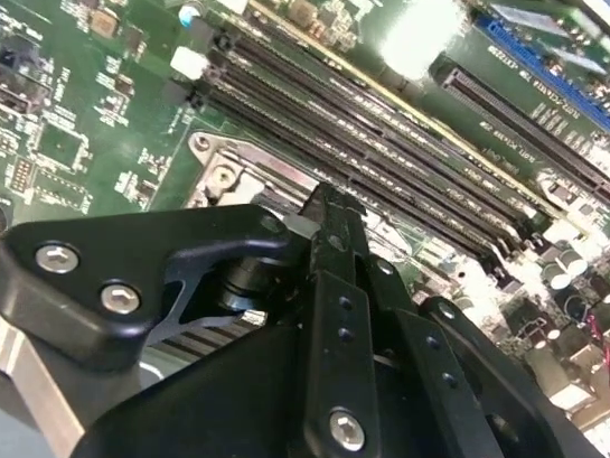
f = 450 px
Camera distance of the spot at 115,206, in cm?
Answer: About 18 centimeters
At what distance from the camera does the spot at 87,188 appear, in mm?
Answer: About 175 millimeters
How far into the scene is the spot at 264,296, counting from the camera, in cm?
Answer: About 11 centimeters
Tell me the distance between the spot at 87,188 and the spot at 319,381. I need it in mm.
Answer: About 144 millimeters
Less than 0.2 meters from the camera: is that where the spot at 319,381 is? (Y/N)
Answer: Y
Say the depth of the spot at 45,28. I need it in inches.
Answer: About 6 inches
